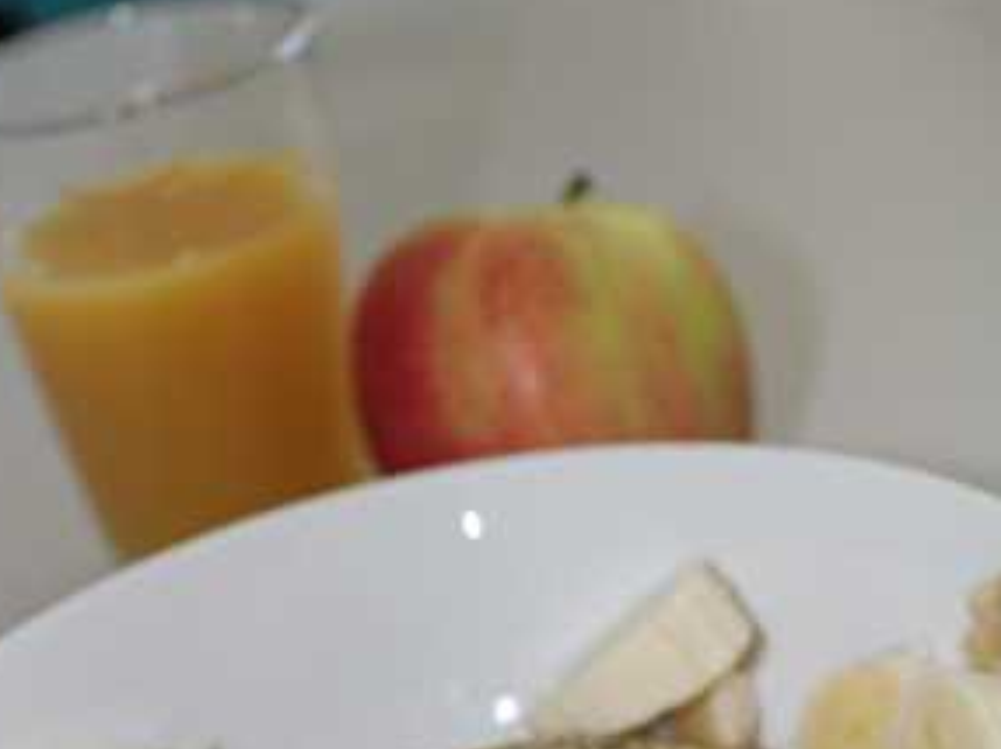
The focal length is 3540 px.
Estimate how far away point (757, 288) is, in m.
0.672
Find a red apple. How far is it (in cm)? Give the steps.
Pixel: (547, 337)
Edge pixels: (355, 348), (740, 323)
Size in the image = √((740 − 355)² + (348 − 323)²) = 386 px
Physical size ≈ 6.2 cm
Depth = focal length × physical size / size in the image = 3540 × 6.2 / 386 = 56.9 cm
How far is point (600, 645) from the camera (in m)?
0.508
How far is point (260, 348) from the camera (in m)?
0.602
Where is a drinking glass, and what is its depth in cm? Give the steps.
Pixel: (166, 250)
Edge pixels: (103, 12), (236, 516)
Size in the image = √((236 − 103)² + (516 − 12)²) = 521 px
Physical size ≈ 8.9 cm
Depth = focal length × physical size / size in the image = 3540 × 8.9 / 521 = 60.5 cm
